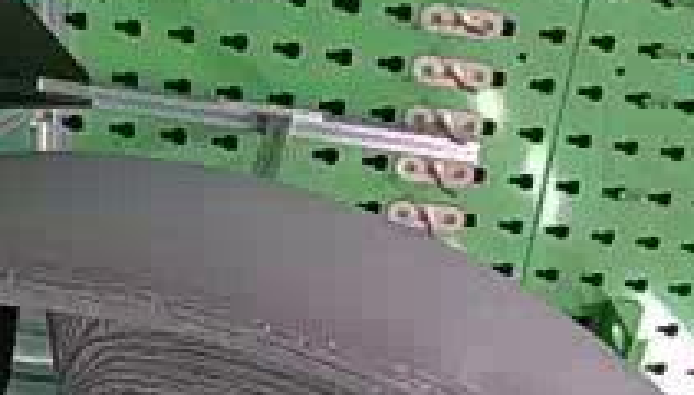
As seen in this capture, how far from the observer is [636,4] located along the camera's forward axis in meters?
0.651

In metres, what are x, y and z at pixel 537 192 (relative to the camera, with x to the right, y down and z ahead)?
(0.194, -0.005, 0.715)

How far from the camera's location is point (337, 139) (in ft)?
2.235

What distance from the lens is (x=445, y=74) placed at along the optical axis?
2.208 feet

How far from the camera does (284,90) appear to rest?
67.7 centimetres

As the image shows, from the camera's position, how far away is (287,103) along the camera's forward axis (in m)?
0.686

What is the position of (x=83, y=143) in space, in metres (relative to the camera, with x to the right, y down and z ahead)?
(-0.249, -0.052, 0.680)

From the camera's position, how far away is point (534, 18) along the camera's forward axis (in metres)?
0.655

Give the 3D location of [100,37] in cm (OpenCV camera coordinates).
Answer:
(-22.9, -14.9, 65.9)

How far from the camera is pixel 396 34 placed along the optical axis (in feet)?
2.163

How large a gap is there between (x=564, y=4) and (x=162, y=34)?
37.8 cm

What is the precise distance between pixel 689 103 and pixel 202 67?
19.24 inches

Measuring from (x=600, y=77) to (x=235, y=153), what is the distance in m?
0.363

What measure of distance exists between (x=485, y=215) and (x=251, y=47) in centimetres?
28.7

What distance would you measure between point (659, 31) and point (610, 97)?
0.077 m

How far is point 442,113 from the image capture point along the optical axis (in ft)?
2.254

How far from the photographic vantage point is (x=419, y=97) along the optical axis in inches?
26.80

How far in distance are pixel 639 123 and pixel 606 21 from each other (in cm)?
11.0
